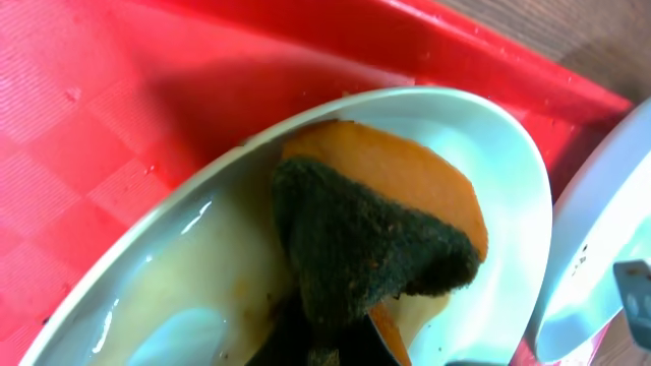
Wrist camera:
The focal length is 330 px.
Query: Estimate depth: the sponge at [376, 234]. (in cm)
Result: Roughly 6.6 cm.
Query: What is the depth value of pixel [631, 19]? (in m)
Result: About 0.165 m.
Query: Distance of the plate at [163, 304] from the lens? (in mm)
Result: Its depth is about 81 mm.
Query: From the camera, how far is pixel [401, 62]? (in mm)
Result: Around 92 mm.
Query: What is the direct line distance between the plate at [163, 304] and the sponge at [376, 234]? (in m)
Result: About 0.056 m, straight-line.
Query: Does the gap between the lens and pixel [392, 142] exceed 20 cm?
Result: No
